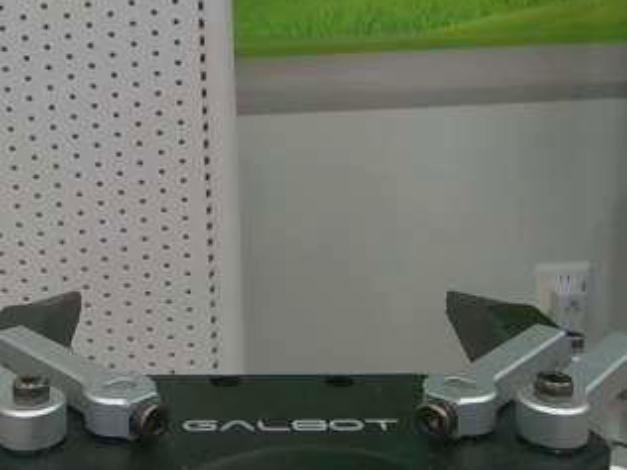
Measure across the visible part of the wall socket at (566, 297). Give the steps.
Real size ≈ 7.7 cm
Edges: (536, 297), (588, 297)
Size in pixels = 588 − 536 = 52 px
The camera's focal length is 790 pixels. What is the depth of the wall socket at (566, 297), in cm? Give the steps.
Depth = focal length × real size ÷ size in pixels = 790 × 7.7 ÷ 52 = 117.0 cm
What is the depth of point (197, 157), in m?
0.64
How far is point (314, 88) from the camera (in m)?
1.16
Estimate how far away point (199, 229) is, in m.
0.65
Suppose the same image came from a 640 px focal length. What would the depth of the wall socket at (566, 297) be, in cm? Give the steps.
Depth = focal length × real size ÷ size in pixels = 640 × 7.7 ÷ 52 = 94.8 cm
